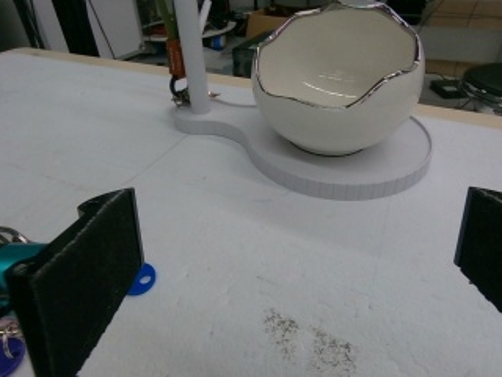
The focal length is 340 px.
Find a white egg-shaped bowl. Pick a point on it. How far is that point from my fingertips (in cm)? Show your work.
Where the fingertips would meet: at (288, 207), depth ≈ 11.2 cm
White egg-shaped bowl: at (339, 66), depth ≈ 31.0 cm
Ahead = object depth - fingertip depth = 31.0 - 11.2 = 19.8 cm
Right of the fingertips ≈ 6.2 cm
Down from the fingertips ≈ -11.7 cm
Distance = sqrt(ahead^2 + right^2 + down^2) = sqrt(19.8^2 + 6.2^2 + (-11.7)^2) = 23.8 cm
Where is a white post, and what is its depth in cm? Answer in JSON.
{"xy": [192, 32], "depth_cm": 31.1}
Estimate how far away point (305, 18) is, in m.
0.293
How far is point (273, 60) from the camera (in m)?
0.294
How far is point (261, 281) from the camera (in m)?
0.203
